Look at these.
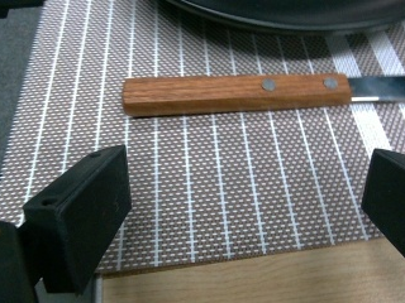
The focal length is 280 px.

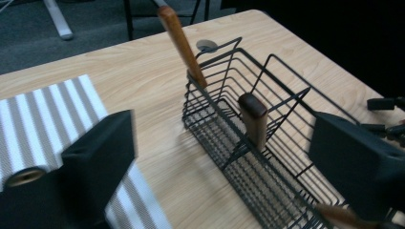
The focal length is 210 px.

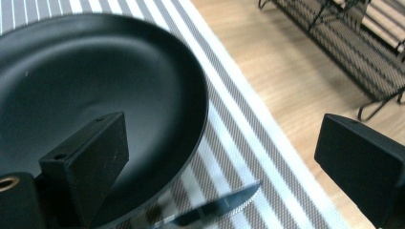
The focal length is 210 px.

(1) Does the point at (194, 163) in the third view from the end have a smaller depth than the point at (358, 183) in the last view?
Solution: no
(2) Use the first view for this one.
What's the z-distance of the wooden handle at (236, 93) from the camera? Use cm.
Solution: 11.6
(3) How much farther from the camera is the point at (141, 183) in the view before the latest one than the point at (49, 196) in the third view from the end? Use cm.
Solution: 20.1
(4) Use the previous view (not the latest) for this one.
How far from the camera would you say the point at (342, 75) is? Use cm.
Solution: 46.7
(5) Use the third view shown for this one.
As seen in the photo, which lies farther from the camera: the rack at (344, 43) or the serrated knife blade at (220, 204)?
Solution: rack
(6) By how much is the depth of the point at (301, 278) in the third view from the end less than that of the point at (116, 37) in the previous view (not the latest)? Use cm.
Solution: 129.0
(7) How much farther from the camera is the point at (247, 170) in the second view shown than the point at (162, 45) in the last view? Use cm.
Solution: 7.9
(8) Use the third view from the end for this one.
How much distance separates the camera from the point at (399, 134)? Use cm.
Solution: 11.5
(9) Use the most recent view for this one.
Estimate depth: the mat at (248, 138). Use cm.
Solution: 19.2
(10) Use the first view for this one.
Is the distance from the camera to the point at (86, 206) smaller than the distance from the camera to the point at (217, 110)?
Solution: yes
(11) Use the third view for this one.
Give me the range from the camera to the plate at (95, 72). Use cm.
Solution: 20.5
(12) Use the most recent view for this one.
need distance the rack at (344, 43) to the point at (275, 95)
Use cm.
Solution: 13.8
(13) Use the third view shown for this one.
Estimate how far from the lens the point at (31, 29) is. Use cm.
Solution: 20.1
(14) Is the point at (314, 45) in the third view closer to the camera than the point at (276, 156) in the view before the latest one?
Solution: yes
